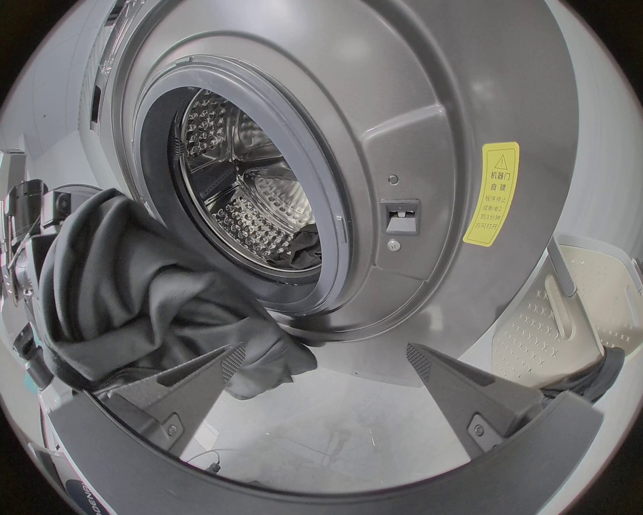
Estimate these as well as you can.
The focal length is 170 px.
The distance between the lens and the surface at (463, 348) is 0.153 m.
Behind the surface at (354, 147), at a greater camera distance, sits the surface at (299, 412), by 0.288 m.
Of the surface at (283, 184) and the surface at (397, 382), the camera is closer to the surface at (397, 382).
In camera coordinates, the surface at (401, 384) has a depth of 0.350 m.
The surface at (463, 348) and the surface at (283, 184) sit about 0.517 m from each other.
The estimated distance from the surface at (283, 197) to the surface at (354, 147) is 0.452 m.
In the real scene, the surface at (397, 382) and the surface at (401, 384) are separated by 0.023 m, point to point.
